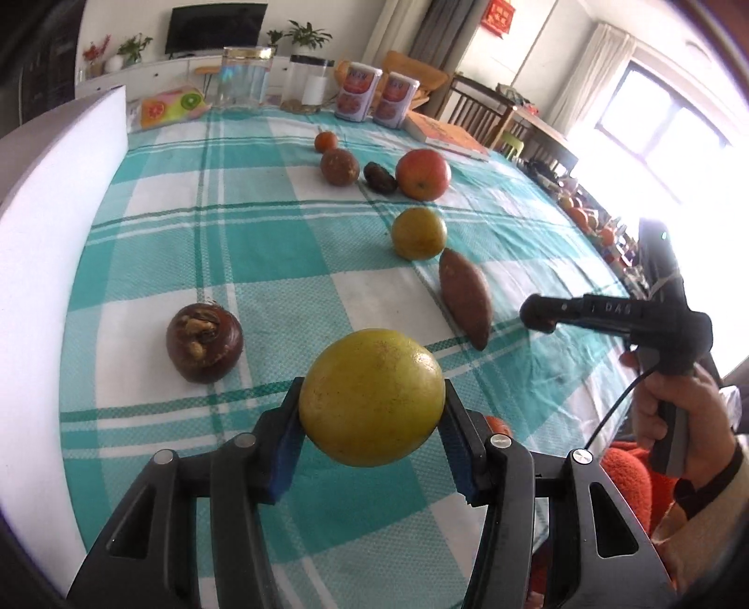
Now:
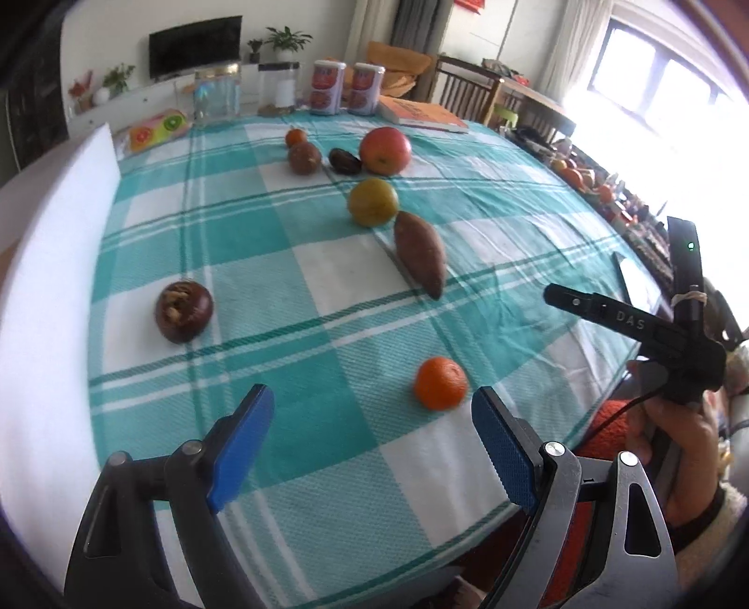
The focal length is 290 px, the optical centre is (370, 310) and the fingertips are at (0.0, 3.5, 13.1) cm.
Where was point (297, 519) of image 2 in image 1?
[348, 582]
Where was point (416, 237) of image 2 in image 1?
[467, 283]
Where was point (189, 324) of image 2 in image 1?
[216, 365]
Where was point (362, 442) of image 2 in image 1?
[414, 503]
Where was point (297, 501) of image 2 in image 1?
[348, 565]
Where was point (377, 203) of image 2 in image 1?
[427, 237]
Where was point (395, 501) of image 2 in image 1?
[442, 556]
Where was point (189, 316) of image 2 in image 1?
[217, 356]
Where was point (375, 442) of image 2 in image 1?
[426, 502]
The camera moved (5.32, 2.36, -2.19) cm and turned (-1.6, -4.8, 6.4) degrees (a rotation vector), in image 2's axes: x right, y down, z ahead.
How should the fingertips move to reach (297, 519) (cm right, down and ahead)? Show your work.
In image 1: (348, 582)
Lens distortion: too large to triangulate
Estimated depth ≈ 12.5 cm
Right of the camera ≈ -4.0 cm
Down from the camera ≈ 11.5 cm
From the fingertips = (right, down, depth) - fingertips = (-4.0, 11.5, 12.5) - (0.0, 3.5, 13.1) = (-4.0, 8.0, -0.6) cm
Would closing now pinch that exact spot? no
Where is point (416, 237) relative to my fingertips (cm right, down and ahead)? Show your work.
In image 1: (467, 283)
Lens distortion: small
Corrected for the turn = (467, 283) rotated by (1.6, 4.8, -6.4) degrees = (491, 261)
Disparity in x = 491 - 416 = 75 px
Pixels from centre = 491 - 370 = 121 px
Depth = (focal length × move right - pixels from centre × move ahead) / disparity = (290 × 5.32 - 121 × (-2.19)) / 75 = (1542.8 - (-264.99)) / 75 = 1807.79 / 75 = 24.1 cm
Right of the camera ≈ 3.9 cm
Down from the camera ≈ -6.2 cm
From the fingertips = (right, down, depth) - fingertips = (3.9, -6.2, 24.1) - (0.0, 3.5, 13.1) = (3.9, -9.7, 11.0) cm
Would closing now pinch that exact spot? no
